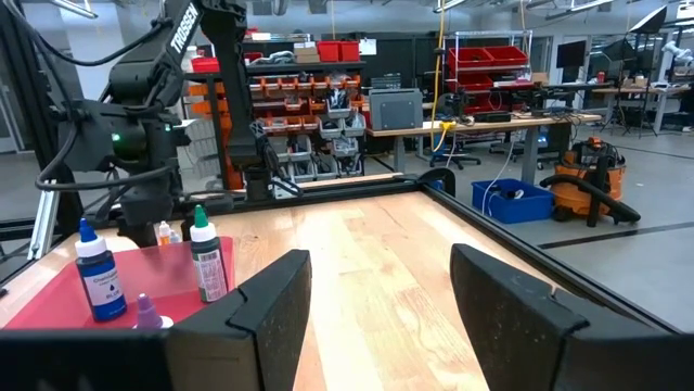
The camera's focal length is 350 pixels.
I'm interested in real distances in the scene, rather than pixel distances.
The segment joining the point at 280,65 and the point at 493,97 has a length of two hundred one centimetres.
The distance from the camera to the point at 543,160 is three hundred thirty-seven centimetres.
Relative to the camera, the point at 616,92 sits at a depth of three hundred ninety-six centimetres.
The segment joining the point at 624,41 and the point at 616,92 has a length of fifty-three centimetres.
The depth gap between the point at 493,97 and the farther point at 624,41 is sixty-four centimetres.
